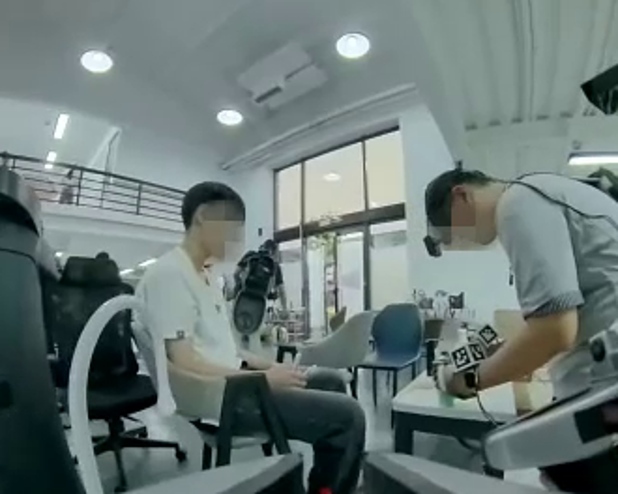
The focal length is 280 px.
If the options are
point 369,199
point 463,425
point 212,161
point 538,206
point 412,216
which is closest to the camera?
point 538,206

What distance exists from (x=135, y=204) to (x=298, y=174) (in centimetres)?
342.4

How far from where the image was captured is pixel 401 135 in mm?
4915

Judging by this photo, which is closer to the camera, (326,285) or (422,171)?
(422,171)

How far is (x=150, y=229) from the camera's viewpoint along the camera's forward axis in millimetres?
5164

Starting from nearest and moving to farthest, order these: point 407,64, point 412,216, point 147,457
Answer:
point 147,457
point 407,64
point 412,216

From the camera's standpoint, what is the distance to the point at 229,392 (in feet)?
2.131

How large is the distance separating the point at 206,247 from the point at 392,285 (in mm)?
4396

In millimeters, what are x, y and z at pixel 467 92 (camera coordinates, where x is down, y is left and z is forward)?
(-1358, -1263, 2123)

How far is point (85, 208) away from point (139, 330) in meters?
4.809

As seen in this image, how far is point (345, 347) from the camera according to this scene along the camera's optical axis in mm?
1233

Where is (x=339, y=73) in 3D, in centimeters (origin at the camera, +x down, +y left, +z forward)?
(-310.9, -48.6, 488.0)

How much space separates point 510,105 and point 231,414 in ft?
9.970

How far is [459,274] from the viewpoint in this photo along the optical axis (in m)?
3.994

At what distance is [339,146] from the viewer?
5988 millimetres

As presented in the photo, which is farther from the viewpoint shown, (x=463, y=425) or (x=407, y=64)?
(x=407, y=64)

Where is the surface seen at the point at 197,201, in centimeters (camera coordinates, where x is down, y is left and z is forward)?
(-15.6, 35.9, 91.8)

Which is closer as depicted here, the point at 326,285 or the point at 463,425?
the point at 463,425

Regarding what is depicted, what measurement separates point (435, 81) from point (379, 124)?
366.2 centimetres

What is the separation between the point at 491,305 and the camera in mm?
3639

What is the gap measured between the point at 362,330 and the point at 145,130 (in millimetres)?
6058

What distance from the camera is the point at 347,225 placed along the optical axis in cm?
560.6

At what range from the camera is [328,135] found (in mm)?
5648
